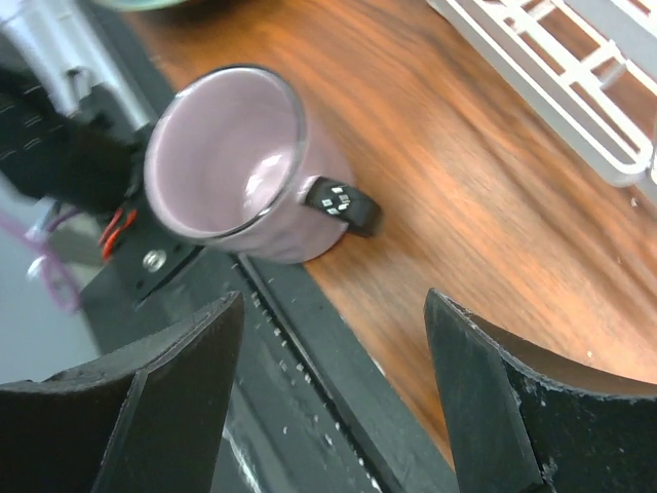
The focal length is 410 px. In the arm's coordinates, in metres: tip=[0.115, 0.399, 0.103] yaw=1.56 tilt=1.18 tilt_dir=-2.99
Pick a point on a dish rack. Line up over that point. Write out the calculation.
Dish rack: pixel (578, 57)
Going straight down, the gripper lands at: (393, 323)
Error right in the picture ≈ 0.112 m
Error up in the picture ≈ 0.140 m
Picture right, in the arm's axes = (cos(yaw), sin(yaw)) = (cos(1.56), sin(1.56)) = (0.011, 1.000)
Picture up, in the arm's axes = (-sin(yaw), cos(yaw)) = (-1.000, 0.011)
Move = error right × picture right + error up × picture up = 0.112 × (0.011, 1.000) + 0.140 × (-1.000, 0.011) = (-0.139, 0.114) m
New position = tip + move = (0.115, 0.399) + (-0.139, 0.114) = (-0.024, 0.513) m
Length of the move = √((-0.139)² + 0.114²) = 0.180 m
Lined up before the move (within 0.02 m)? 0.180 ≥ 0.02, so no
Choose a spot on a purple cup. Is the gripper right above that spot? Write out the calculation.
Purple cup: pixel (247, 177)
Going straight down, the gripper lands at: (393, 323)
Error right in the picture ≈ -0.087 m
Error up in the picture ≈ 0.096 m
Picture right, in the arm's axes = (cos(yaw), sin(yaw)) = (cos(1.56), sin(1.56)) = (0.011, 1.000)
Picture up, in the arm's axes = (-sin(yaw), cos(yaw)) = (-1.000, 0.011)
Move = error right × picture right + error up × picture up = -0.087 × (0.011, 1.000) + 0.096 × (-1.000, 0.011) = (-0.097, -0.086) m
New position = tip + move = (0.115, 0.399) + (-0.097, -0.086) = (0.018, 0.313) m
Length of the move = √((-0.097)² + (-0.086)²) = 0.130 m
Lined up (within 0.02 m)? 0.130 ≥ 0.02, so no
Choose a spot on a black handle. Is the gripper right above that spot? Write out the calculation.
Black handle: pixel (334, 197)
Going straight down, the gripper lands at: (393, 323)
Error right in the picture ≈ -0.007 m
Error up in the picture ≈ 0.050 m
Picture right, in the arm's axes = (cos(yaw), sin(yaw)) = (cos(1.56), sin(1.56)) = (0.011, 1.000)
Picture up, in the arm's axes = (-sin(yaw), cos(yaw)) = (-1.000, 0.011)
Move = error right × picture right + error up × picture up = -0.007 × (0.011, 1.000) + 0.050 × (-1.000, 0.011) = (-0.050, -0.006) m
New position = tip + move = (0.115, 0.399) + (-0.050, -0.006) = (0.065, 0.393) m
Length of the move = √((-0.050)² + (-0.006)²) = 0.050 m
Lined up (within 0.02 m)? 0.050 ≥ 0.02, so no
